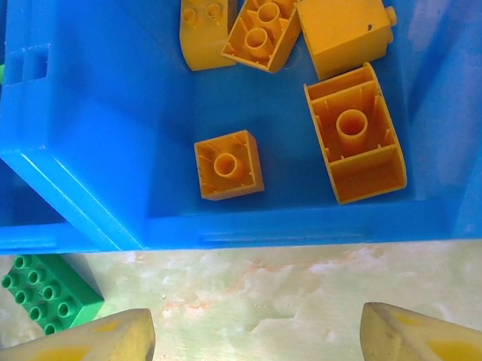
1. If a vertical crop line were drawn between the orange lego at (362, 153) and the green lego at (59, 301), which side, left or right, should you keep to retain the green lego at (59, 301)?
left
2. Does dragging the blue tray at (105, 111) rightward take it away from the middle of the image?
no
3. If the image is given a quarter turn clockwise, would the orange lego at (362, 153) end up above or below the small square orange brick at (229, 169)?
below
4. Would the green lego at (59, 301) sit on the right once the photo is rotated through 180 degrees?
yes
